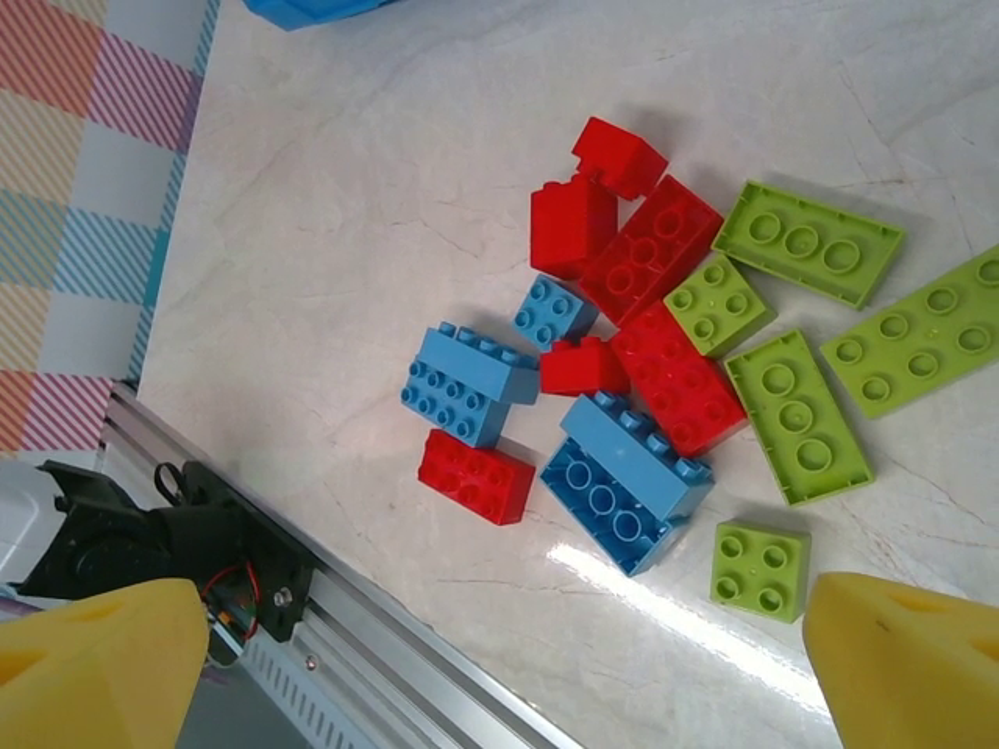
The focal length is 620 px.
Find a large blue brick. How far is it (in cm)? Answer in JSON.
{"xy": [615, 436], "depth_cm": 26.4}
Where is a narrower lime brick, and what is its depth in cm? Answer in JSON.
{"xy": [720, 311], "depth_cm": 25.2}
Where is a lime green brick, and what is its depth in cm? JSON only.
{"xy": [934, 336], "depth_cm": 20.6}
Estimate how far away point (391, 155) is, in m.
0.420
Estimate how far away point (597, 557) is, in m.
0.298
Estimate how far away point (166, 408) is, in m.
0.600
